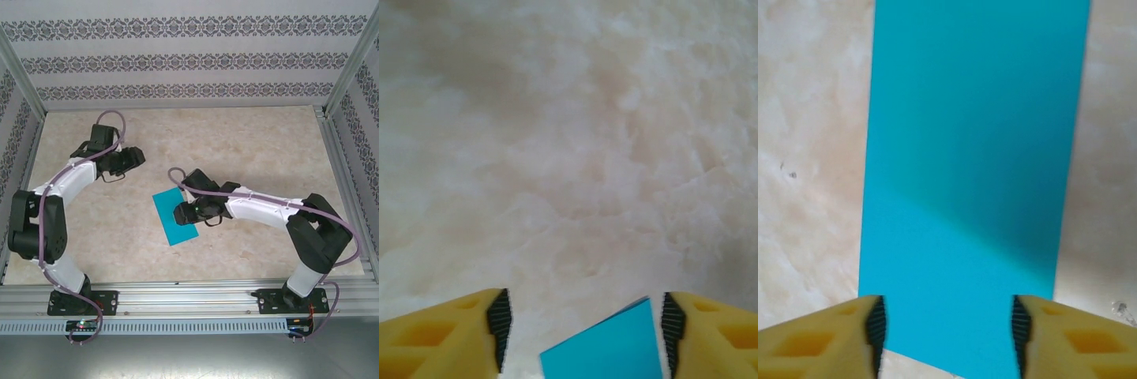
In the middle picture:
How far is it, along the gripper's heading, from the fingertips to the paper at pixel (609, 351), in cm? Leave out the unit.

8.7

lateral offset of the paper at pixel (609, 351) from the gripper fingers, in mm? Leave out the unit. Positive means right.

+17

